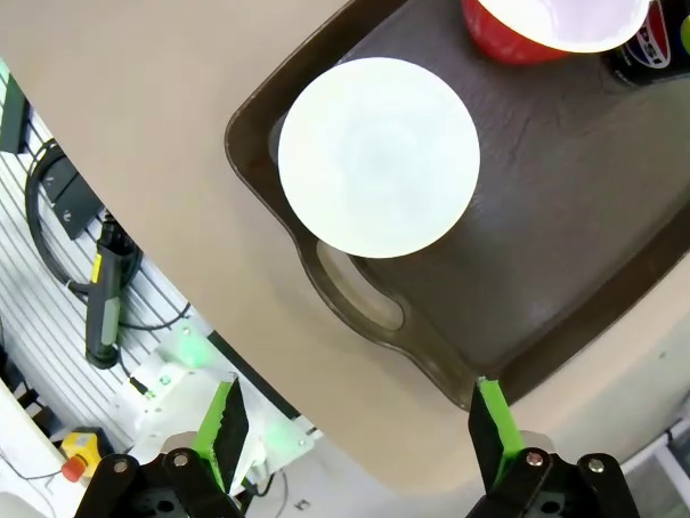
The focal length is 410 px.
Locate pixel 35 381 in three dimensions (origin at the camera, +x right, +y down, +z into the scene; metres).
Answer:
(-0.576, 0.221, 0.593)

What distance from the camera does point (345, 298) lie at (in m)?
0.276

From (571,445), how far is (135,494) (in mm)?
1651

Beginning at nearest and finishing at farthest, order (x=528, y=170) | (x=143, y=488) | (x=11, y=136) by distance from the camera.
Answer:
(x=143, y=488), (x=528, y=170), (x=11, y=136)

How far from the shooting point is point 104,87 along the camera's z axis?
0.294 m

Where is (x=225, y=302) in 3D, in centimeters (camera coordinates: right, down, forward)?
(-9.8, 3.5, 32.7)

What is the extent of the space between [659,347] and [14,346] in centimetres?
182.7

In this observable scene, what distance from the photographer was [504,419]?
0.352ft

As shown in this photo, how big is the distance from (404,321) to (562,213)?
13.8cm

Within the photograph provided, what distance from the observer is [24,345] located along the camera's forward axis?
22.87 inches

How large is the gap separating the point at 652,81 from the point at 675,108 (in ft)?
0.193

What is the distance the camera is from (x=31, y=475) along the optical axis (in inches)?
22.56

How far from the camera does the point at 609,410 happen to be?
1.235 meters

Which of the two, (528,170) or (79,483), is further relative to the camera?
(79,483)

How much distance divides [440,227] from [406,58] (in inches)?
4.74

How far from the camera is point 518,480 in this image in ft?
0.270

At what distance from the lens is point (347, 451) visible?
34.7cm

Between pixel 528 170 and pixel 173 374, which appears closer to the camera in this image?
pixel 528 170

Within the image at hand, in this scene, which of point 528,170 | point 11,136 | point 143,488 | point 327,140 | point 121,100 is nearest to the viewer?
point 143,488

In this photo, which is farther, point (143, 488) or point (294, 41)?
point (294, 41)

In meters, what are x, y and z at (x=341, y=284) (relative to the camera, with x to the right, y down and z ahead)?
(-0.002, 0.018, 0.296)

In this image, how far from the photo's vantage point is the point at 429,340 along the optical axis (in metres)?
0.297

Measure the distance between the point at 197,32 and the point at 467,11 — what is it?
0.197 m
